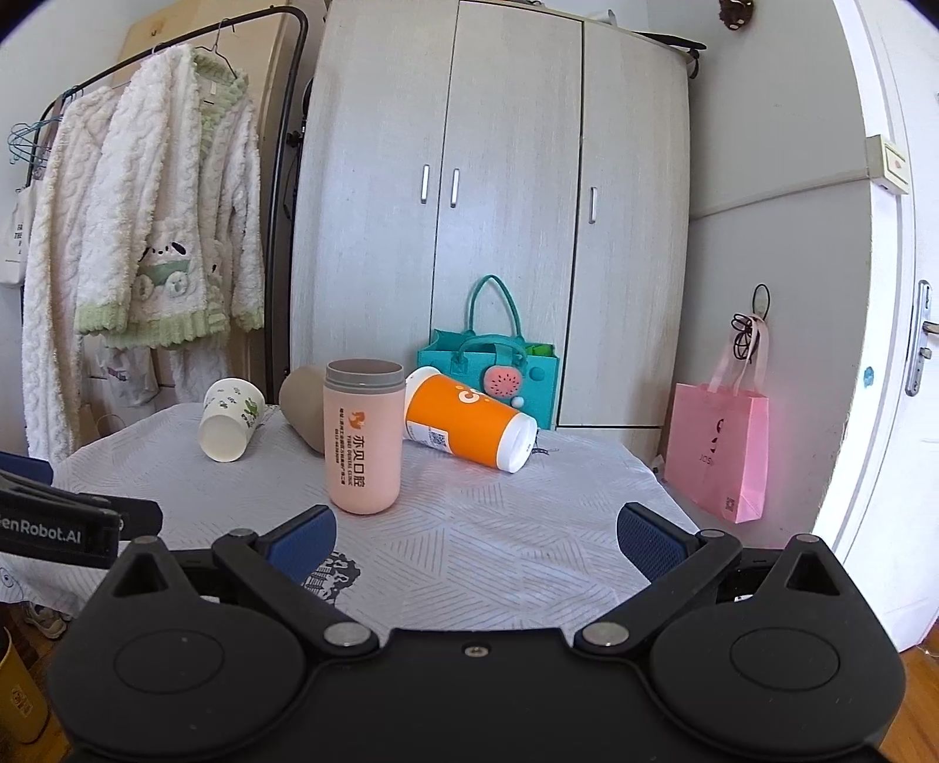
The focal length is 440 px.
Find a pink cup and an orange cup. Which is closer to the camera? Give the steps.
Pink cup: pixel (364, 438), depth ~ 30.2 cm
Orange cup: pixel (467, 420), depth ~ 42.9 cm
Comparison: 30.2 < 42.9
Answer: pink cup
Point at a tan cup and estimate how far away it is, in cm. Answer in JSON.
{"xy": [303, 405], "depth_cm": 41.9}
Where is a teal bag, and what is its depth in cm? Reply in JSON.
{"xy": [493, 376], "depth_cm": 87.7}
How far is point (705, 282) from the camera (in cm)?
104.1
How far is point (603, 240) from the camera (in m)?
1.045
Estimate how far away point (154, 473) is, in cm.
33.3
